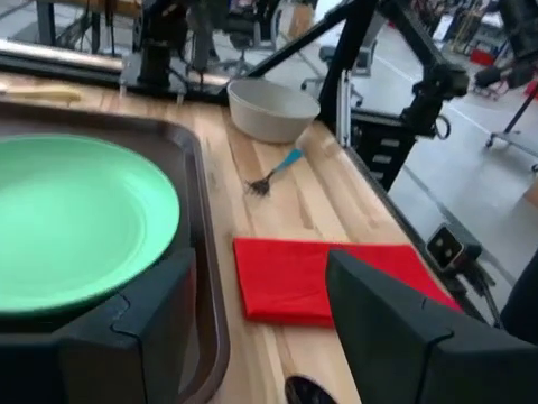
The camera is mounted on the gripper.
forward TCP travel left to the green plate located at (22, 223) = 24.0 cm
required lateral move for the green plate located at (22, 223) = left
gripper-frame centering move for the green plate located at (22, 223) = left by 22.4 cm / down by 8.7 cm
